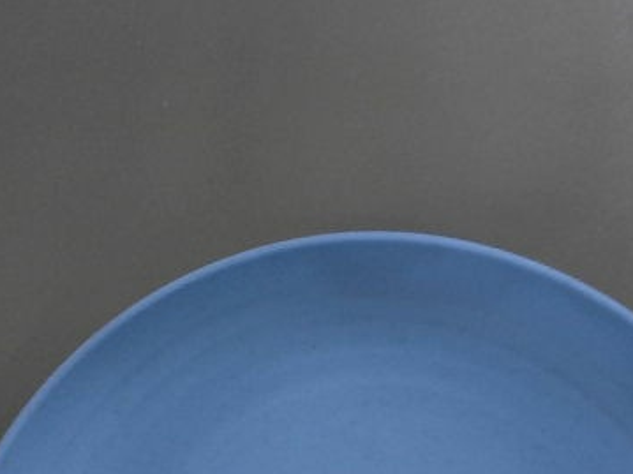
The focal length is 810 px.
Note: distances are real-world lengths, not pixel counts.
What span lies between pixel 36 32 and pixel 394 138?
4.92 inches

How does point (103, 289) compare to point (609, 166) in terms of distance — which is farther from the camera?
point (103, 289)

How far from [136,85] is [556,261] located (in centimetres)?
14.3

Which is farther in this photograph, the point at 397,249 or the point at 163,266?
the point at 163,266

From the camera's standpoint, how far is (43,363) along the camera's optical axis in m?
0.254

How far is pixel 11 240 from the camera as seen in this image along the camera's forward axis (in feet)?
0.869

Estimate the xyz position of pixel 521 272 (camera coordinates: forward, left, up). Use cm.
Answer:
(21.0, -5.4, -0.9)

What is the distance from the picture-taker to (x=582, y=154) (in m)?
0.238

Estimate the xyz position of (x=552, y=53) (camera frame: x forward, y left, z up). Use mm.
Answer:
(246, -72, 56)

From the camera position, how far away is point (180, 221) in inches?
10.08

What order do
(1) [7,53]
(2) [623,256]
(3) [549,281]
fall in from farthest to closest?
(1) [7,53], (2) [623,256], (3) [549,281]

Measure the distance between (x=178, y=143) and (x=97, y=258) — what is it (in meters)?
0.043

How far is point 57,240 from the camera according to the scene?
262mm

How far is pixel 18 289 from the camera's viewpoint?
0.261 meters

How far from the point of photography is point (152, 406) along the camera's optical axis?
0.232 m

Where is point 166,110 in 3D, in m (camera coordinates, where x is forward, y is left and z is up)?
(0.265, 0.047, 0.040)

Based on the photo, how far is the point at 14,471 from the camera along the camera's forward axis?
22.1 cm

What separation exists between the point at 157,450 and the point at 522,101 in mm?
148

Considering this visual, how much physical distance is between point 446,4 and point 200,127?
0.087 meters

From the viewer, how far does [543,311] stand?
0.699 feet

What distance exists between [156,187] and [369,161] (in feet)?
0.220

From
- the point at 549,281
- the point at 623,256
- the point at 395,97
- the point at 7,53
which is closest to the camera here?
the point at 549,281

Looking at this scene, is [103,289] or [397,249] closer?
[397,249]
